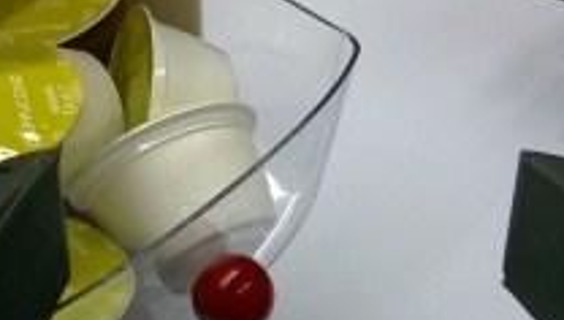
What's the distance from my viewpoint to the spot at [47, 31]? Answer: 17.3 centimeters
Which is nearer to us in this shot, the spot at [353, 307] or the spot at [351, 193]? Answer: the spot at [353, 307]
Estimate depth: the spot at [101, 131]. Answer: 15.7 centimeters
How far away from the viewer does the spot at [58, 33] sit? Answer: 17.2 centimeters
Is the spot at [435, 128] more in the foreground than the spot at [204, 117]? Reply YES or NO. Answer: NO
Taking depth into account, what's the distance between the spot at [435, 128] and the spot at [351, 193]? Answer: 8.0 centimeters
